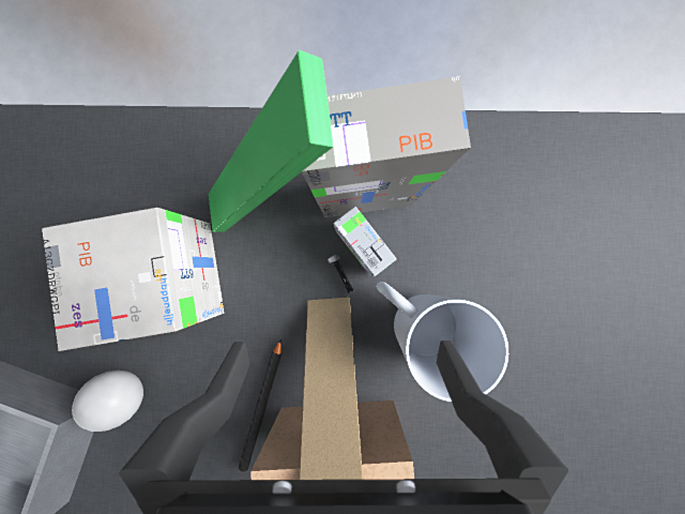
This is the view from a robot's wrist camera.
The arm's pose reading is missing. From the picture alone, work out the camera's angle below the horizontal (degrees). approx. 88°
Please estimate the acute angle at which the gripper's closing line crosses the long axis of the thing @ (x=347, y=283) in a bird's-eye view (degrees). approx. 63°
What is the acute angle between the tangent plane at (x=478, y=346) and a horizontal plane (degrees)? approx. 87°
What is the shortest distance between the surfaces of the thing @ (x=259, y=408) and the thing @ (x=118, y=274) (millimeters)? approx. 70mm
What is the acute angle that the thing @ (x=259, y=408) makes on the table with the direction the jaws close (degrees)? approx. 74°
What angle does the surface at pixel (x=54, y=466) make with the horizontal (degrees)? approx. 90°
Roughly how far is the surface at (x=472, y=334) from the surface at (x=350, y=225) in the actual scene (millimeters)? approx. 160mm
